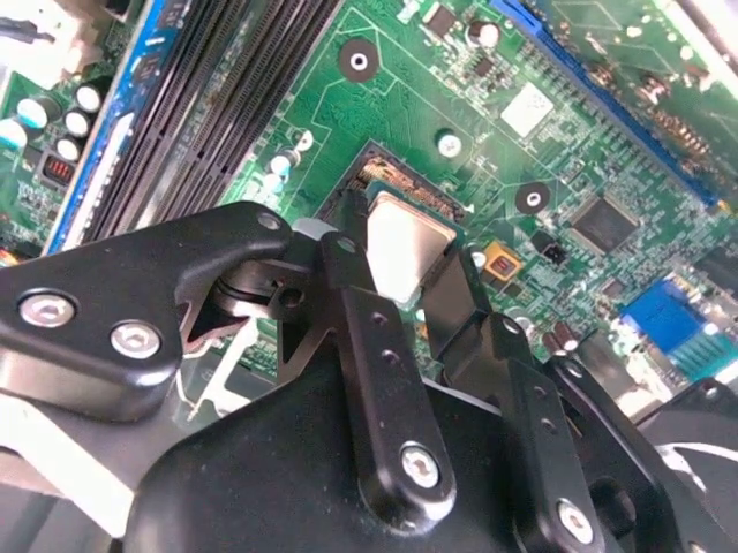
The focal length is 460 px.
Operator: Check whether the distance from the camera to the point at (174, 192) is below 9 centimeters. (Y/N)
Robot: N
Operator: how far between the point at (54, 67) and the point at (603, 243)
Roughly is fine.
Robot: 18 centimeters
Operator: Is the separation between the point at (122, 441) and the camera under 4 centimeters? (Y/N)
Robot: N
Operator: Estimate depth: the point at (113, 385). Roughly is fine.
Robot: 6 centimeters
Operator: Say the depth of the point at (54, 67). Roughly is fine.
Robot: 11 centimeters
